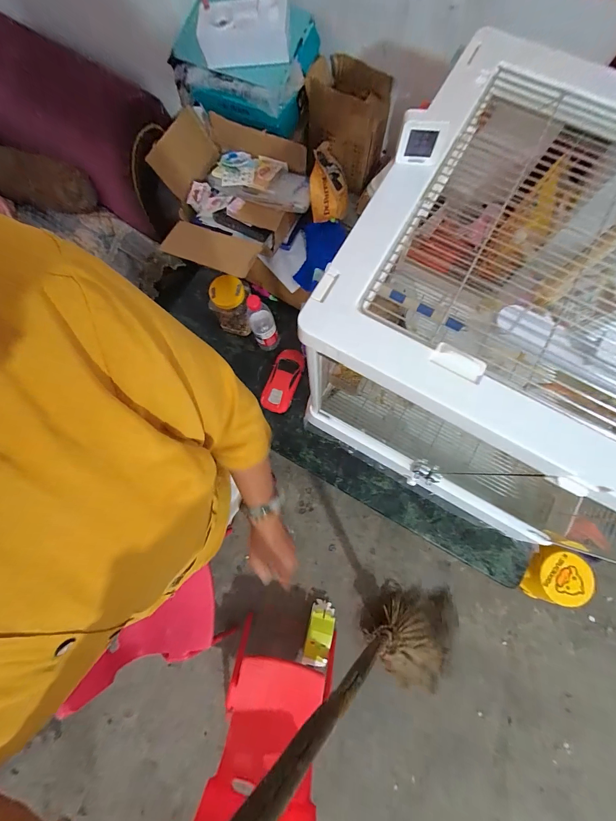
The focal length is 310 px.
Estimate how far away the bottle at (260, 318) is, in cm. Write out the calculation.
Opposite edges: (251, 293), (270, 350)
True size ≈ 15.4 cm
Apparent size = √((270 − 251)² + (350 − 293)²) = 60 px
Distance from the camera = focal length × true size ÷ apparent size = 310 × 15.4 ÷ 60 = 79.6 cm
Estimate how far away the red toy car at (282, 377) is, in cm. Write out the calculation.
Opposite edges: (295, 349), (271, 412)
True size ≈ 18.5 cm
Apparent size = √((295 − 271)² + (412 − 349)²) = 67 px
Distance from the camera = focal length × true size ÷ apparent size = 310 × 18.5 ÷ 67 = 85.6 cm
